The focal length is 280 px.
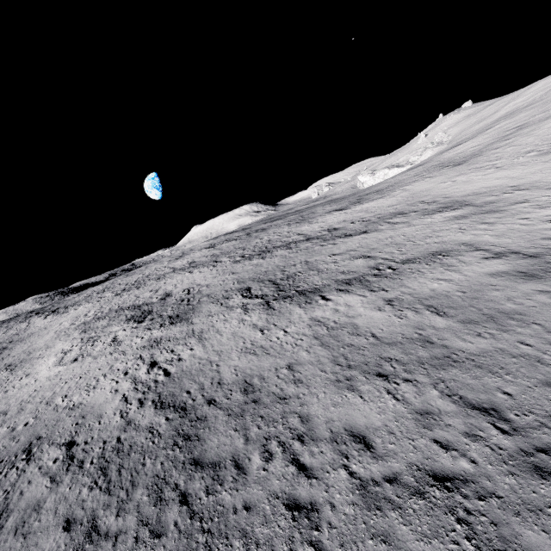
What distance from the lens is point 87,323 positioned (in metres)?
37.0

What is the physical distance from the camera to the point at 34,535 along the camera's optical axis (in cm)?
922

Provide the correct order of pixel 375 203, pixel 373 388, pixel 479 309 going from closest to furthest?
pixel 373 388
pixel 479 309
pixel 375 203

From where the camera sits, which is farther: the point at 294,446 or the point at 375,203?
the point at 375,203

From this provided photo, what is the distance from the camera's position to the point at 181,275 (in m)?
43.8

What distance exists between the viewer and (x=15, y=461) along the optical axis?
43.0 feet

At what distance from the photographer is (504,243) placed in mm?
18828

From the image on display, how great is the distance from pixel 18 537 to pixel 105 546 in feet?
12.7

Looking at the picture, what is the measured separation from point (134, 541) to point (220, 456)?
311cm

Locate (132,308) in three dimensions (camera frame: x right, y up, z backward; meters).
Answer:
(-18.05, -4.17, -34.69)

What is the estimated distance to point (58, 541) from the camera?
8.77 metres

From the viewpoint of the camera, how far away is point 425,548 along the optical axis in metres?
6.25

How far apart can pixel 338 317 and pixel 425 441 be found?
8.46m

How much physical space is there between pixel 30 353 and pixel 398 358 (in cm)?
4103

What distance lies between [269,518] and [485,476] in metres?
5.88

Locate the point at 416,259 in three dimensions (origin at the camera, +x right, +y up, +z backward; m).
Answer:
(10.55, 1.19, -20.66)

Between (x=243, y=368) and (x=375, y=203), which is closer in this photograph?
(x=243, y=368)

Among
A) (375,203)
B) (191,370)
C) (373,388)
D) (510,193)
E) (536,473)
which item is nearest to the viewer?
(536,473)

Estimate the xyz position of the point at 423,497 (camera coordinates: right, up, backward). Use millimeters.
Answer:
(3839, -5765, -7164)

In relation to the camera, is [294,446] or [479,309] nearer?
[294,446]

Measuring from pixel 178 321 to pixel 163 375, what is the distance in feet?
26.6

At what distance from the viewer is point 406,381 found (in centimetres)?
1072

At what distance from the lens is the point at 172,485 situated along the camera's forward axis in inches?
370
